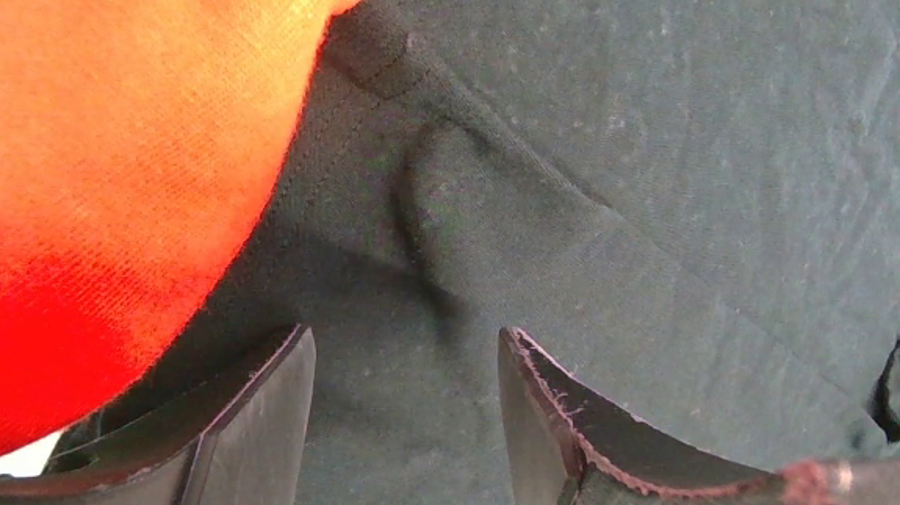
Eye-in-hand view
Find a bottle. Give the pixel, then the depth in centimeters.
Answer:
No bottle in view.
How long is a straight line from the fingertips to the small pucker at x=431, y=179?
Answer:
4.1 cm.
